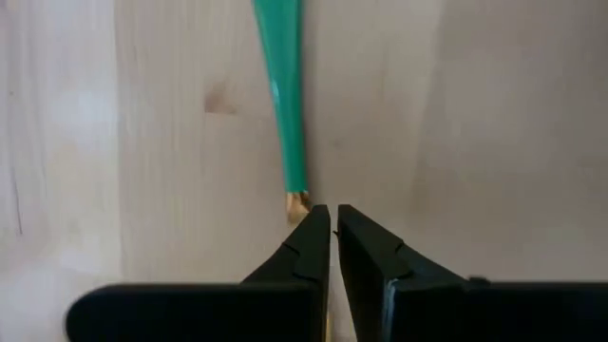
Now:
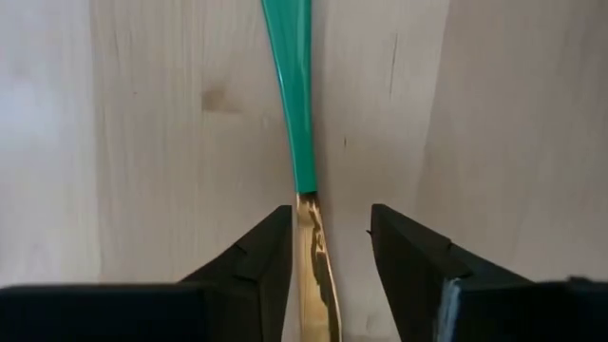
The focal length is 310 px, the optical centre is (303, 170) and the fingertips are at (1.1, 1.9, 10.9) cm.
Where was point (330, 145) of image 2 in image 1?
[320, 146]
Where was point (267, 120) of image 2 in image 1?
[262, 121]
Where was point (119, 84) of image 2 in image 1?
[137, 88]
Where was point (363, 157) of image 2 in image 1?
[353, 157]
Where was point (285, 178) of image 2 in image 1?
[277, 178]
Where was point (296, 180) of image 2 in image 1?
[287, 180]
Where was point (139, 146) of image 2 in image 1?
[152, 145]
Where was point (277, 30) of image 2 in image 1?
[273, 40]
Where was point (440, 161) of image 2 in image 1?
[435, 162]
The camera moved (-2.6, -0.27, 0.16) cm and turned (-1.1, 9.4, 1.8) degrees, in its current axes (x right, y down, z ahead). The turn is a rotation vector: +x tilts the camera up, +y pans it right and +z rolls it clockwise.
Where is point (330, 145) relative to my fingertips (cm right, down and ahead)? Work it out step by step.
Match in image 1: (320, 146)
Lens distortion: small
Without the rotation = (320, 146) rotated by (1.1, -9.4, -1.8) degrees = (268, 140)
Parallax in x = 268 − 330 = -62 px
Pixels from centre = 268 − 303 = -35 px
Depth = (focal length × move right − pixels from centre × move ahead) / parallax = (310 × (-2.6) − (-35) × 0.16) / (-62) = (-806 − (-5.6)) / (-62) = -800.4 / (-62) = 12.9 cm
Right of the camera = (x − centre x) × depth / focal length = (330 − 303) × 12.9 / 310 = 1.1 cm
Down from the camera = (y − centre y) × depth / focal length = (145 − 170) × 12.9 / 310 = -1.0 cm
From the fingertips = (right, down, depth) − fingertips = (1.1, -1.0, 12.9) − (1.1, 1.9, 10.9) = (0.0, -2.9, 2.0) cm
Between the fingers? no
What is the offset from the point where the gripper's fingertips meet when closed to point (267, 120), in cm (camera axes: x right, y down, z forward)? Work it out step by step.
Match in image 1: (262, 121)
Lens distortion: small
Without the rotation = (262, 121) rotated by (1.1, -9.4, -1.8) degrees = (207, 115)
Parallax in x = 207 − 267 = -60 px
Pixels from centre = 207 − 303 = -96 px
Depth = (focal length × move right − pixels from centre × move ahead) / parallax = (310 × (-2.6) − (-96) × 0.16) / (-60) = (-806 − (-15.36)) / (-60) = -790.64 / (-60) = 13.2 cm
Right of the camera = (x − centre x) × depth / focal length = (267 − 303) × 13.2 / 310 = -1.5 cm
Down from the camera = (y − centre y) × depth / focal length = (120 − 170) × 13.2 / 310 = -2.1 cm
From the fingertips = (right, down, depth) − fingertips = (-1.5, -2.1, 13.2) − (1.1, 1.9, 10.9) = (-2.6, -4.0, 2.3) cm
Between the fingers? no
